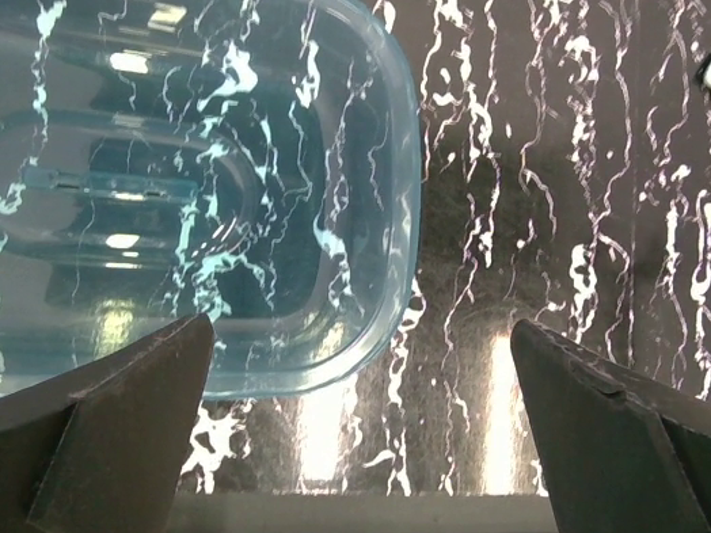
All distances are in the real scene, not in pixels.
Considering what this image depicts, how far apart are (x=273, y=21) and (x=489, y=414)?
1.115ft

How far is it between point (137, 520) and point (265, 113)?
32.3 centimetres

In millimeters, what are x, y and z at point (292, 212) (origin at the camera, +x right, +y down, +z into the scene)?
(-45, -39, 381)

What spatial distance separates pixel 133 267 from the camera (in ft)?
1.147

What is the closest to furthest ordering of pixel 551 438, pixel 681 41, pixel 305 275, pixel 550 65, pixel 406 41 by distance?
pixel 551 438 → pixel 305 275 → pixel 406 41 → pixel 550 65 → pixel 681 41

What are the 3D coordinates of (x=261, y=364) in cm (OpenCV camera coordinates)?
(-6.5, 6.7, 36.6)

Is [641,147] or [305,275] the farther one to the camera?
[641,147]

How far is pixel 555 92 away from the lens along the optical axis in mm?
451

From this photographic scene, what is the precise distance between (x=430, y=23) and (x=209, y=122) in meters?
0.198

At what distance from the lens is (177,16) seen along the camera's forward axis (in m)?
0.372

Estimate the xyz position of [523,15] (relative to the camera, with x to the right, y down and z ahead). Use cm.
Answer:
(14.6, -21.9, 45.0)

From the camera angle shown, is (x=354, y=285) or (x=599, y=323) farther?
(x=599, y=323)

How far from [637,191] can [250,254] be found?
34.3cm

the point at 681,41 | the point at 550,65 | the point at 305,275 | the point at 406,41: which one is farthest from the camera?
the point at 681,41

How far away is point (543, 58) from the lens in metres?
0.451

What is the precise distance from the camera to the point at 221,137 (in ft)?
1.222

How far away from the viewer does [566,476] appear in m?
0.109

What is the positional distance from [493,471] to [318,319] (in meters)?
0.180

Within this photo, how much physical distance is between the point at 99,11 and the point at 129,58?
0.038 m

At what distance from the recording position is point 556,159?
445 millimetres

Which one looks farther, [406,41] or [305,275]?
[406,41]

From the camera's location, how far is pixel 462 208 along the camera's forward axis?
0.417m

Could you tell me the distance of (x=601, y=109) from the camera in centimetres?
46.3
